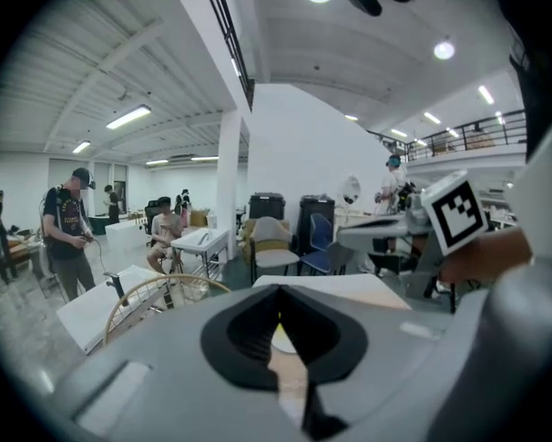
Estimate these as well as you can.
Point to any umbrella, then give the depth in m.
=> Not in frame
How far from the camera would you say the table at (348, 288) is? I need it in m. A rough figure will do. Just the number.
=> 0.5
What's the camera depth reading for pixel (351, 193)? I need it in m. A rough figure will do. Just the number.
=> 2.8
